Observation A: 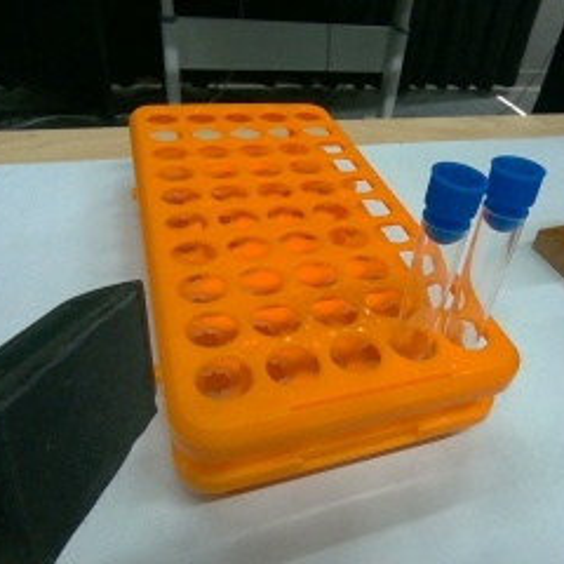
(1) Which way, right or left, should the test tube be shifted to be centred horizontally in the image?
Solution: Left.
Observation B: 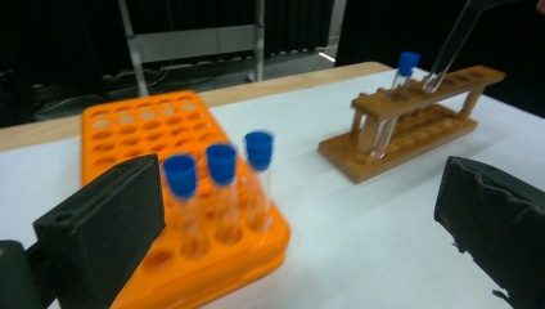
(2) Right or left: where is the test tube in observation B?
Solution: Left.
